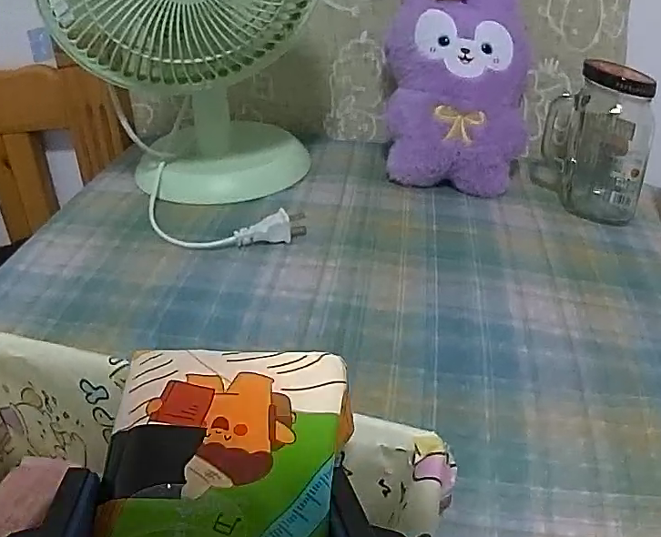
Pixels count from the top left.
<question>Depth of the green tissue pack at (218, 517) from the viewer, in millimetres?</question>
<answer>94 millimetres.</answer>
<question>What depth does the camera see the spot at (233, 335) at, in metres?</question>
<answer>Looks like 0.340 metres.</answer>
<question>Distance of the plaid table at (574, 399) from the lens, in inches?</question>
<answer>I'd estimate 12.1 inches.</answer>
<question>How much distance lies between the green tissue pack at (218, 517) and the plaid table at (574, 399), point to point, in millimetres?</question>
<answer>Somewhere around 272 millimetres.</answer>
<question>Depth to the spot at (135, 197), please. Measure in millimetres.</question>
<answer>Around 499 millimetres.</answer>
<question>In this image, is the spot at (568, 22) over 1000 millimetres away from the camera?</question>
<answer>No.</answer>
